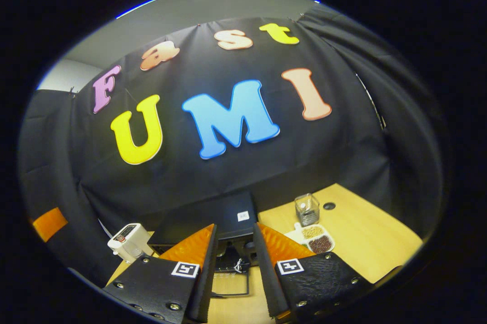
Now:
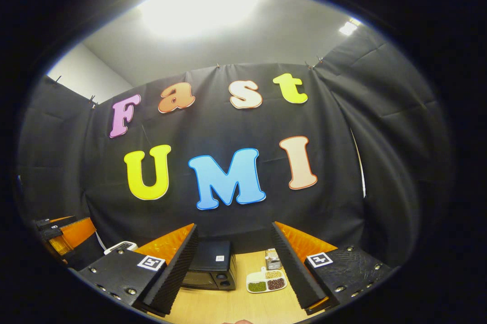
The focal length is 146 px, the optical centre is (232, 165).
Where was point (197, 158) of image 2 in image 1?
[191, 99]
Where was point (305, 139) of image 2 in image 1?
[307, 71]
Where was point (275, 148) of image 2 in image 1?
[277, 79]
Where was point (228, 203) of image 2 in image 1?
[237, 144]
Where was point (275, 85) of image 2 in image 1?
[263, 31]
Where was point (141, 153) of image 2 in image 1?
[128, 113]
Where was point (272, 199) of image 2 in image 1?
[288, 133]
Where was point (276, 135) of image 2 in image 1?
[276, 68]
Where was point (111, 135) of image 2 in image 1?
[95, 110]
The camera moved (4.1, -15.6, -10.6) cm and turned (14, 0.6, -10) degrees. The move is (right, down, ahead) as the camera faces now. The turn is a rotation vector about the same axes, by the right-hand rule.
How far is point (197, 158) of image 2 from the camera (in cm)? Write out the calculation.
Same point in image 1: (191, 99)
Lens distortion: too large to triangulate
Depth by eye ≈ 71.0 cm
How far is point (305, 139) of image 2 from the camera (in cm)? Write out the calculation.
Same point in image 1: (307, 71)
Lens distortion: too large to triangulate
Depth by eye ≈ 72.3 cm
